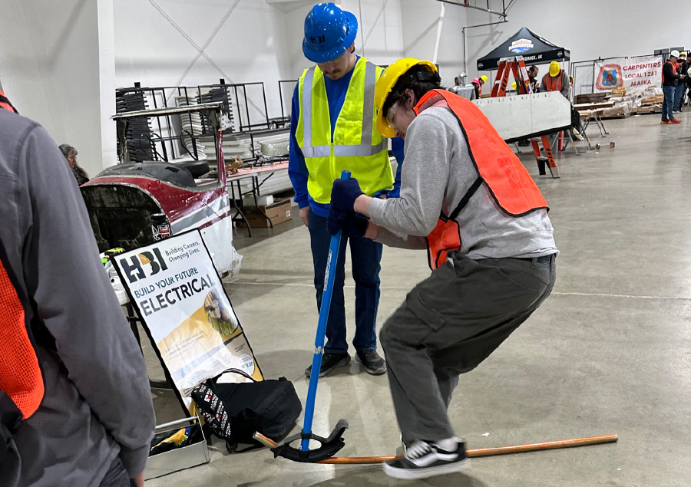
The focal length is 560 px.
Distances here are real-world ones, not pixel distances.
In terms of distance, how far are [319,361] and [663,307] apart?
285cm

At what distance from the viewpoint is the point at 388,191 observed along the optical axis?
11.1 ft

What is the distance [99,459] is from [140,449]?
11 centimetres

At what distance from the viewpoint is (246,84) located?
12.3 meters

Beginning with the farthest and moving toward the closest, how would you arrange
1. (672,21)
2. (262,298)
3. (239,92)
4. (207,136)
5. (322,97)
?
1. (672,21)
2. (239,92)
3. (207,136)
4. (262,298)
5. (322,97)

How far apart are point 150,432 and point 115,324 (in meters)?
0.26

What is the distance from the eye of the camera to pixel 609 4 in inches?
926

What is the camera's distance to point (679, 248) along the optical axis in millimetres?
5320

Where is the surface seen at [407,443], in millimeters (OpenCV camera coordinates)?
(234, 759, 2137)

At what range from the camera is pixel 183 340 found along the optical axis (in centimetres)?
311

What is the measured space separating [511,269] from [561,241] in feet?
14.3

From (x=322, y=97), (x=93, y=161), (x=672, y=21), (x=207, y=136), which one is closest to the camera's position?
(x=322, y=97)

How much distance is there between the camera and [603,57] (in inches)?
944

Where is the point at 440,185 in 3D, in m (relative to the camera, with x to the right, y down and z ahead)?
(0.34, -0.21, 2.01)

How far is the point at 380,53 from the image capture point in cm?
1747

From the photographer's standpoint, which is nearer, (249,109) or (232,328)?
(232,328)

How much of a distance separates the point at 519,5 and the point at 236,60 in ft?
59.3

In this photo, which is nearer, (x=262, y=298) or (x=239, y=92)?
(x=262, y=298)

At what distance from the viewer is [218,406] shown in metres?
2.88

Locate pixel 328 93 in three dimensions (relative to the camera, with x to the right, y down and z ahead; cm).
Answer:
(-10, -88, 331)

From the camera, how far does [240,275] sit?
6.03 metres

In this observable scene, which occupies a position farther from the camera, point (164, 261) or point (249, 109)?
point (249, 109)

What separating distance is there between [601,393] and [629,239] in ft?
10.6
